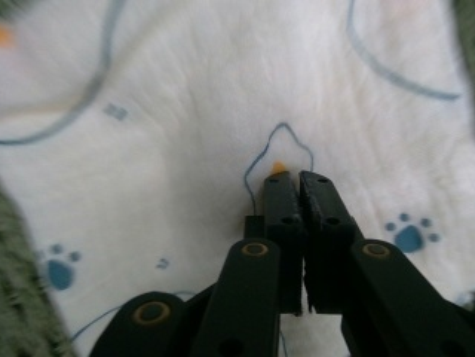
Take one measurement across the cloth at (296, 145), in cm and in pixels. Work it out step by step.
Real span: about 17.5 cm
Edges: (2, 185), (474, 121)
Span in the image = sqrt((474 - 2)^2 + (185 - 121)^2) = 476 px
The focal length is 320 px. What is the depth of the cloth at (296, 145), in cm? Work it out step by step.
Depth = focal length * real span / span in the image = 320 * 17.5 / 476 = 11.8 cm
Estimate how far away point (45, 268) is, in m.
0.117
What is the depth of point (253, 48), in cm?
11.2
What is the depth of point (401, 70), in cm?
11.8
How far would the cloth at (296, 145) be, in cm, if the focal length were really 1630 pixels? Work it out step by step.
Depth = focal length * real span / span in the image = 1630 * 17.5 / 476 = 59.9 cm
